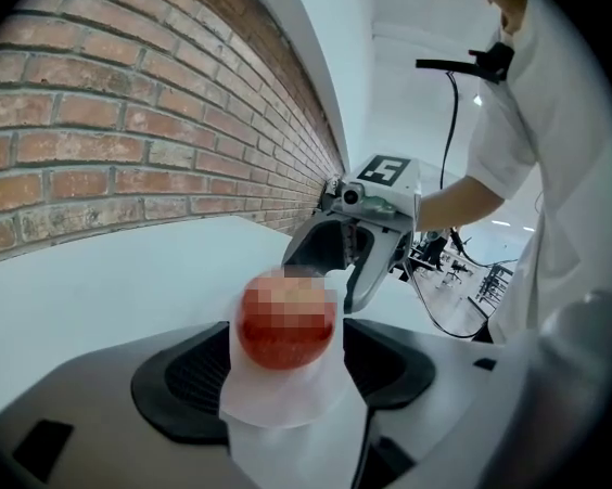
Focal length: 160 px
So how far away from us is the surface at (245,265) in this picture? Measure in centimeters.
Roughly 27.2 cm.

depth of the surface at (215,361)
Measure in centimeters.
Roughly 6.1 cm from the viewpoint.

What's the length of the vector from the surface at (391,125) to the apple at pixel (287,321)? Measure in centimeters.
Roughly 352.9 cm in a straight line.

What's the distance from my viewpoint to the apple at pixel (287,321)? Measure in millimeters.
The depth is 78 mm.

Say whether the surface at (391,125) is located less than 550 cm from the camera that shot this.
yes

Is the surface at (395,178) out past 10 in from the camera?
no

